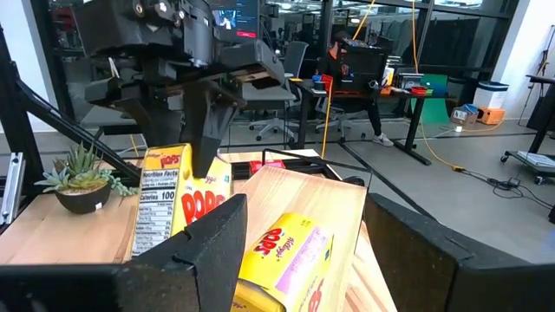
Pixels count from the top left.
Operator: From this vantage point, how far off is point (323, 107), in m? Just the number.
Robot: 3.08
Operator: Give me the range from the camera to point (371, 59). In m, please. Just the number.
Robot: 2.53
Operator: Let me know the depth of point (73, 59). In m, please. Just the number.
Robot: 3.33
